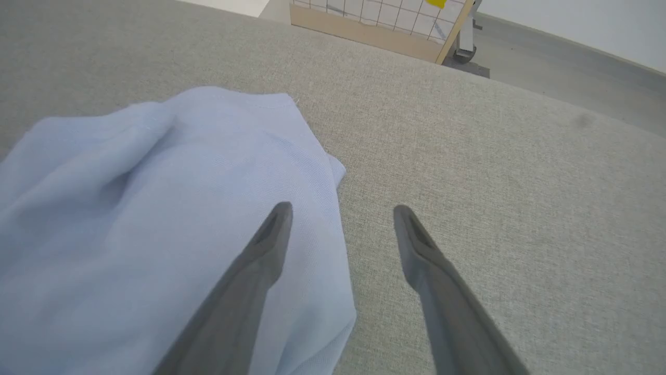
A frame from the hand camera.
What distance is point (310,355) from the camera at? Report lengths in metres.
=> About 0.137 metres from the camera.
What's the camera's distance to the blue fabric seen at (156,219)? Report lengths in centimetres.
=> 14.6 centimetres from the camera.
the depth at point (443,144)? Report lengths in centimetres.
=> Around 21.5 centimetres.
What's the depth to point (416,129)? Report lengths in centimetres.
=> 21.9 centimetres or so.
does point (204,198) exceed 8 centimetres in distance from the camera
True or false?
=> True.
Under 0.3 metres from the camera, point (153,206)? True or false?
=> True.
